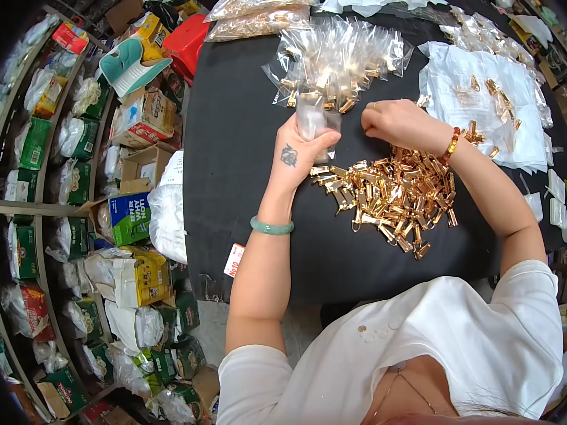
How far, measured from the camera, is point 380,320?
0.203 m

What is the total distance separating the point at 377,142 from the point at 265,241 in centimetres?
25.3

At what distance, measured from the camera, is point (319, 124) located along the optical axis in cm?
26.8

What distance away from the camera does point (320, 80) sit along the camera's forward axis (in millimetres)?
330

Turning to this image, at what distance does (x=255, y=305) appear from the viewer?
26.6 cm

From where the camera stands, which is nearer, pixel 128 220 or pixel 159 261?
pixel 128 220

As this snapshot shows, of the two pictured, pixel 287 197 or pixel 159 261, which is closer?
pixel 287 197

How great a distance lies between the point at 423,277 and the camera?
0.935 feet

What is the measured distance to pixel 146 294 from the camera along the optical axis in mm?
751

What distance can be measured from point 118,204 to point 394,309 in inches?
40.12

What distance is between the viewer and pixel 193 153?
37.0 centimetres

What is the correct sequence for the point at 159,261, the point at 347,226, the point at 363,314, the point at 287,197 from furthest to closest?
the point at 159,261 → the point at 347,226 → the point at 287,197 → the point at 363,314

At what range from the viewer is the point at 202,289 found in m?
0.354

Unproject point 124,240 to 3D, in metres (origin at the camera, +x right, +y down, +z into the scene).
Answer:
(-0.721, 0.116, 0.784)

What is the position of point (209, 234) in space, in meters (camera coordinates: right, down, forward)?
(-0.127, 0.037, 0.356)

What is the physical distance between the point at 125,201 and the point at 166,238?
583mm

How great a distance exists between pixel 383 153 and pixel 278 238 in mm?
230

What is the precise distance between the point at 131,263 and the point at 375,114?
36.37 inches

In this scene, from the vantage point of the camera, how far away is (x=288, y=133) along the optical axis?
0.271m

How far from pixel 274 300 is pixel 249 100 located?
0.332m

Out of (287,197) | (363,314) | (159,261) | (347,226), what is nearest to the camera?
(363,314)

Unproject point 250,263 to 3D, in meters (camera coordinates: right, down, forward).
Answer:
(-0.045, 0.068, 0.284)
